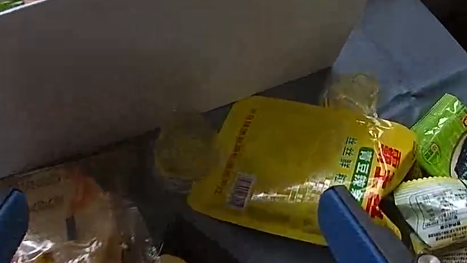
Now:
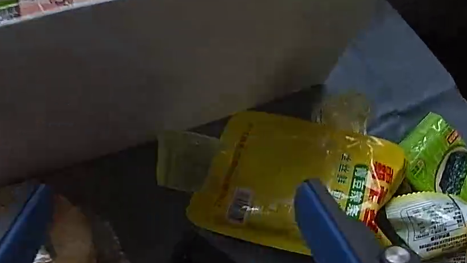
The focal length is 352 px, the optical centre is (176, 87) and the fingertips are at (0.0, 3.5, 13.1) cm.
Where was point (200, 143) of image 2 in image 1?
[202, 129]
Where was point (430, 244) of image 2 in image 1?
[440, 233]
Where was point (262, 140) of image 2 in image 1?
[265, 125]
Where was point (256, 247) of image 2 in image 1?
[257, 234]
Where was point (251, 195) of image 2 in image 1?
[253, 181]
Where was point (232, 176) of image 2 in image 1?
[234, 162]
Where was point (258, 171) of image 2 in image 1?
[261, 157]
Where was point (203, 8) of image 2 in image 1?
out of view
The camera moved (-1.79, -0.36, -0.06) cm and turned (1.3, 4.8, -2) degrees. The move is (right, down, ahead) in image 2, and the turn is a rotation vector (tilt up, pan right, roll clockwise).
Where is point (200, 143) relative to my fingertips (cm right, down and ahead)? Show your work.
Match in image 1: (202, 129)
Lens distortion: small
Corrected for the turn = (202, 129) rotated by (-1.3, -4.8, 2) degrees = (171, 137)
Disparity in x = 171 − 200 = -29 px
Pixels from centre = 171 − 176 = -5 px
Depth = (focal length × move right − pixels from centre × move ahead) ÷ disparity = (352 × (-1.79) − (-5) × (-0.06)) ÷ (-29) = (-630.08 − 0.3) ÷ (-29) = -630.38 ÷ (-29) = 21.7 cm
Right of the camera = (x − centre x) × depth ÷ focal length = (200 − 176) × 21.7 ÷ 352 = 1.5 cm
Down from the camera = (y − centre y) × depth ÷ focal length = (143 − 87) × 21.7 ÷ 352 = 3.5 cm
Offset = (right, down, depth) − fingertips = (1.5, 3.5, 21.7) − (0.0, 3.5, 13.1) = (1.5, 0.0, 8.6) cm
Between the fingers? no
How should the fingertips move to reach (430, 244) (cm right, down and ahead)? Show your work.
Match in image 1: (440, 233)
Lens distortion: too large to triangulate
Depth by eye ≈ 14.2 cm
Right of the camera ≈ 14.0 cm
Down from the camera ≈ 8.7 cm
Offset = (right, down, depth) − fingertips = (14.0, 8.7, 14.2) − (0.0, 3.5, 13.1) = (14.0, 5.2, 1.1) cm
Between the fingers? no
